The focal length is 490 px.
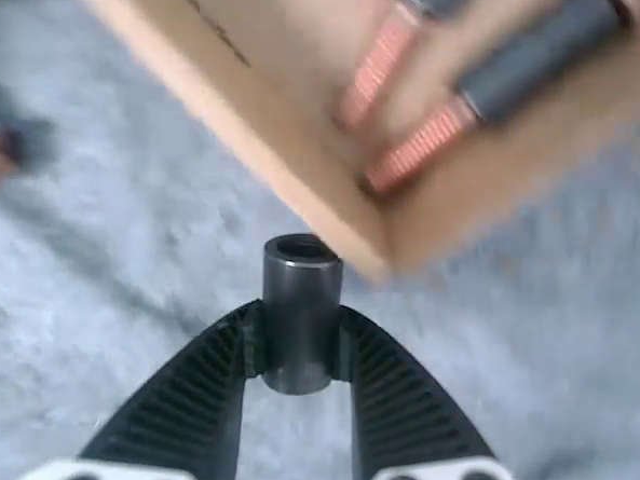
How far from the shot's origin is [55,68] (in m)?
0.128

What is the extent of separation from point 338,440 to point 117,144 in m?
0.119

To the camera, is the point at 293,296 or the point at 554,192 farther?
the point at 554,192

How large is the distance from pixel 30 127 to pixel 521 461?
18.8 cm

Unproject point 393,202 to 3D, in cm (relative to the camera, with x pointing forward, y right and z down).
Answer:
(13.5, 2.0, -1.1)

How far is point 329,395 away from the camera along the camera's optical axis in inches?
6.39

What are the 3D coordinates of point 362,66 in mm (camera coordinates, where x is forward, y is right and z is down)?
(125, 11, -45)

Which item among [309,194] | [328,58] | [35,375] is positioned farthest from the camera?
[35,375]

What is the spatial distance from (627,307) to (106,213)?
0.518 ft

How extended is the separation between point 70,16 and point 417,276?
0.378 ft

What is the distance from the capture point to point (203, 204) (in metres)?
0.139

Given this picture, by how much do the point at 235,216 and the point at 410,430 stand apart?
79 millimetres

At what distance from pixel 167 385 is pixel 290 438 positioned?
0.087 metres

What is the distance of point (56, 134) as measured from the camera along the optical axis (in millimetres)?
135

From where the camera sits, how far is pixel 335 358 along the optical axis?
11.7 cm

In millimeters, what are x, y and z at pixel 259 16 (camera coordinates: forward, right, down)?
(126, -16, -57)

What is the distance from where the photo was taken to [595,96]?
10.6cm

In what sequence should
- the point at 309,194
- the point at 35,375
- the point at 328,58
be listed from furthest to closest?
the point at 35,375
the point at 328,58
the point at 309,194

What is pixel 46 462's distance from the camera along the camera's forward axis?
0.176 metres

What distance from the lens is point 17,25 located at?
0.124m

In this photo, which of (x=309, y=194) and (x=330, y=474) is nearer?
(x=309, y=194)

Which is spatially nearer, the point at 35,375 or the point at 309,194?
the point at 309,194

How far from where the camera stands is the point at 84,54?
0.127 metres
